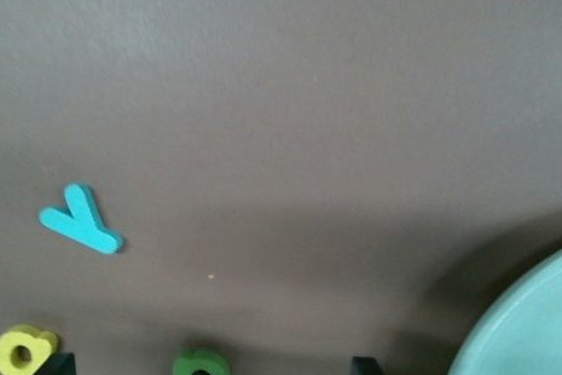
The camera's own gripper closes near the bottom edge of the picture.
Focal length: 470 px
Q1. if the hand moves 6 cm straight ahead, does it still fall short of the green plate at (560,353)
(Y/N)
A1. N.

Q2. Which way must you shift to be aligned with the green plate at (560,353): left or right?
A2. Right.

